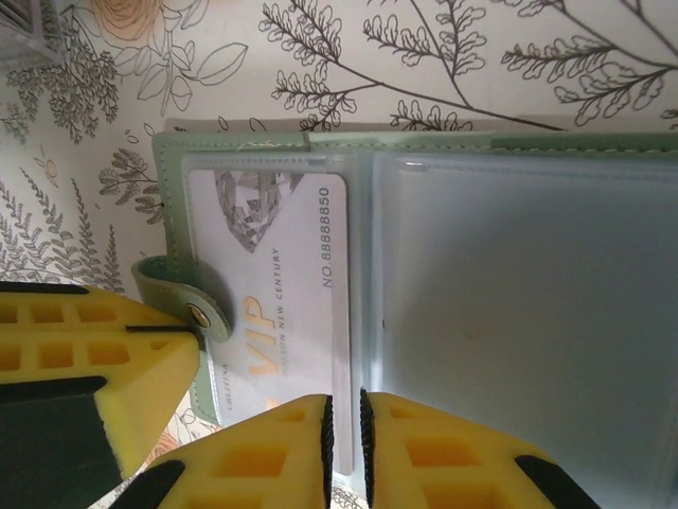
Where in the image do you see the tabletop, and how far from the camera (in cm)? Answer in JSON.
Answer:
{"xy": [477, 64], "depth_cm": 8.1}

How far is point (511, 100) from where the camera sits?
0.080 m

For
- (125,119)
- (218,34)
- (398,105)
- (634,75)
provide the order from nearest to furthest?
(634,75) < (398,105) < (218,34) < (125,119)

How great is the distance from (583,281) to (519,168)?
0.078 feet

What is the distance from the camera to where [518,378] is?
0.274 feet

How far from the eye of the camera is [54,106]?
0.531 ft

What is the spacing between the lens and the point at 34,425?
3.56 inches

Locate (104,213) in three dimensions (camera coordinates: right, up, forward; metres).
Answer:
(-0.094, 0.016, 0.163)

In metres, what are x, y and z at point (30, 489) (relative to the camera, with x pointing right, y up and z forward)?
(-0.073, -0.055, 0.096)

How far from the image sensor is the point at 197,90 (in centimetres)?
12.1

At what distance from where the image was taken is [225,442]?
0.069 meters

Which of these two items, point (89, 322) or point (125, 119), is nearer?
point (89, 322)

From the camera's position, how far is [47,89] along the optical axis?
0.530 feet

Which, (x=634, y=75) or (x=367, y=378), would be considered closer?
(x=634, y=75)

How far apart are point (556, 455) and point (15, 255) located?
10.18 inches

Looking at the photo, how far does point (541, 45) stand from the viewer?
0.245ft

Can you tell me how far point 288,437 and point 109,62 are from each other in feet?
0.447

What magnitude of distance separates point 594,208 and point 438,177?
0.095 feet
